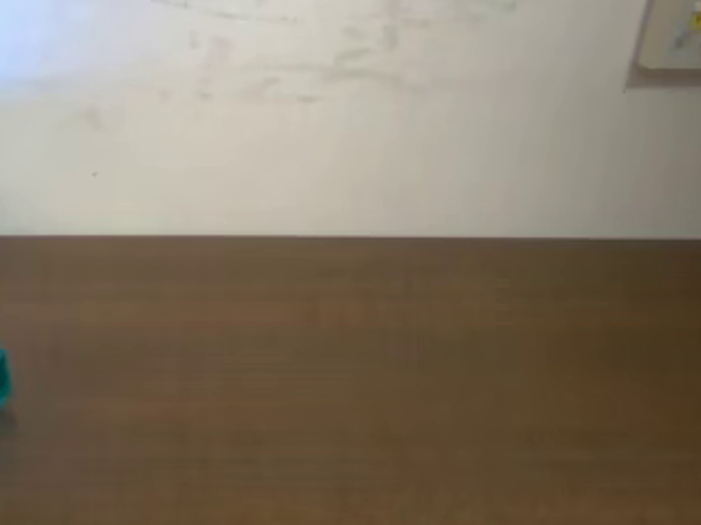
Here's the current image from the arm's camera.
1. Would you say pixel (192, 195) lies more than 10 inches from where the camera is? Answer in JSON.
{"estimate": true}
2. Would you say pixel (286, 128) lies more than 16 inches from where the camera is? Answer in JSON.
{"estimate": true}
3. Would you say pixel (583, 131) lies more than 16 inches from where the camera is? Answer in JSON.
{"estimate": true}
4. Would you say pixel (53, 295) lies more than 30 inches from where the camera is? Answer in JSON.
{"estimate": false}
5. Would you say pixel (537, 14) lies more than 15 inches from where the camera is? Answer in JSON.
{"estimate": true}
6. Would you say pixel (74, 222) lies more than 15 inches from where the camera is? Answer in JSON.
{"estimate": true}
